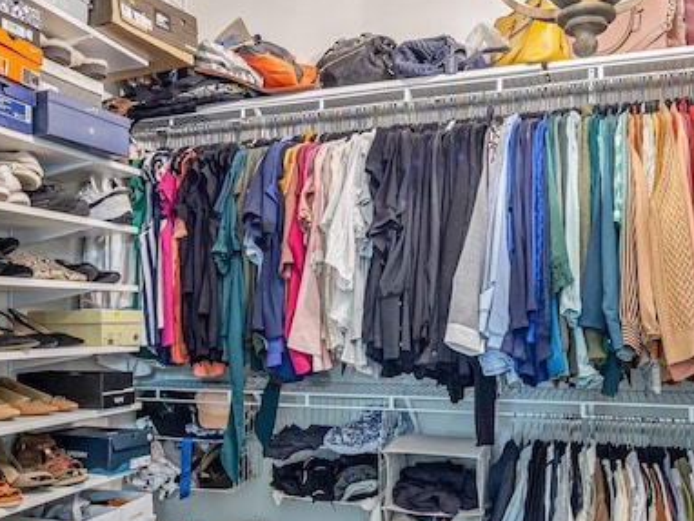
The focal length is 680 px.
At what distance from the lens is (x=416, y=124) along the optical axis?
2362 millimetres

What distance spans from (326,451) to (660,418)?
1209 mm

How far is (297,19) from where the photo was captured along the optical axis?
3054 millimetres

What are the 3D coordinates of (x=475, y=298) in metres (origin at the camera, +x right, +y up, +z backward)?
(0.36, -0.11, -1.88)

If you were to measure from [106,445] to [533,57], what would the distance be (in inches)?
73.0

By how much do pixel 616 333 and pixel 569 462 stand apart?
0.53 meters

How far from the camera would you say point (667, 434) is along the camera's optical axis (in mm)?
2206

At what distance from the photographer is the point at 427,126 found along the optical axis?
2223 mm

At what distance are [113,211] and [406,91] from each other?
1.07 metres

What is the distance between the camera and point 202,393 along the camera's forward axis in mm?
2594

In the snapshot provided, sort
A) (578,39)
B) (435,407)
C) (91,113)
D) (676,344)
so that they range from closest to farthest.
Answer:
1. (578,39)
2. (676,344)
3. (91,113)
4. (435,407)

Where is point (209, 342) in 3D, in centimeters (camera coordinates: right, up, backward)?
(-47, -28, -234)

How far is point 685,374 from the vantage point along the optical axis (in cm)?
172

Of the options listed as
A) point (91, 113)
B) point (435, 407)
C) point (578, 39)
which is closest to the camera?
point (578, 39)

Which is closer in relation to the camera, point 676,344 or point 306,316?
point 676,344

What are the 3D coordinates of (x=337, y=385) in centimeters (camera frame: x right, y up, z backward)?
(-4, -50, -266)

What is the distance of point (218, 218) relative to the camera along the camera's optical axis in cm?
239

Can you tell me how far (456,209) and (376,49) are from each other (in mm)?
783

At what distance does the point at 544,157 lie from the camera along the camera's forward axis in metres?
1.96

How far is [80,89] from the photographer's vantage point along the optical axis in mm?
2164

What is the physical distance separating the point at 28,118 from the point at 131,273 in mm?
719

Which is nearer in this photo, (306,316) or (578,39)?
(578,39)

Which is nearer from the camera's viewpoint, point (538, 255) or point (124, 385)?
point (538, 255)
